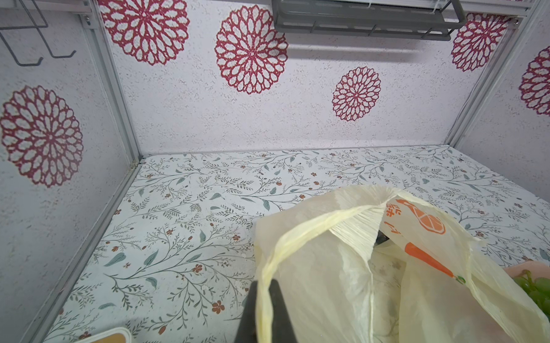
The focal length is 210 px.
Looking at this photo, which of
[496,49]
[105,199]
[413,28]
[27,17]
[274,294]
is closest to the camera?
[274,294]

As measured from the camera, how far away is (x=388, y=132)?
2.660ft

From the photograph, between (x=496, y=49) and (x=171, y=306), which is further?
(x=496, y=49)

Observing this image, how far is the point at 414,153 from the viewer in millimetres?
719

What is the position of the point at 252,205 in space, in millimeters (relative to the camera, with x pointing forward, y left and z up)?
(490, 55, -75)

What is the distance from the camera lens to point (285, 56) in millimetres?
598

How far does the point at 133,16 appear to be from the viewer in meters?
0.483

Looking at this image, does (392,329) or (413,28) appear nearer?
(392,329)

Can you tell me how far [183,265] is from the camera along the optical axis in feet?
1.177

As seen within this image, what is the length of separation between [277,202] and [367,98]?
48.6cm

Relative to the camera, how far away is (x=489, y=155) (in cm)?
76.2

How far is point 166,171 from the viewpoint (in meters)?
0.564

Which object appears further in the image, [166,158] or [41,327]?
[166,158]

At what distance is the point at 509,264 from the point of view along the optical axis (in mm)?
403

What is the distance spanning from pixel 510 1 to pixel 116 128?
3.769ft

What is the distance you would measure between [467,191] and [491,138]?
0.342 meters

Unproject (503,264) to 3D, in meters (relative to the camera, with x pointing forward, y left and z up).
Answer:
(0.404, -0.427, -0.163)

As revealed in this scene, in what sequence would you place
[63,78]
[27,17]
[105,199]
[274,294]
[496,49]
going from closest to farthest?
1. [274,294]
2. [27,17]
3. [63,78]
4. [105,199]
5. [496,49]

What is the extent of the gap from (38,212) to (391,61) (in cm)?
91.7

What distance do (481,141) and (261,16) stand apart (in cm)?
86.7

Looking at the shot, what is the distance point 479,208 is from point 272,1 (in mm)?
683

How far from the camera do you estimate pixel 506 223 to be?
488 mm

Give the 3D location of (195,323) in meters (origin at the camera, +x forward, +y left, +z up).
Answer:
(0.293, 0.114, -0.204)
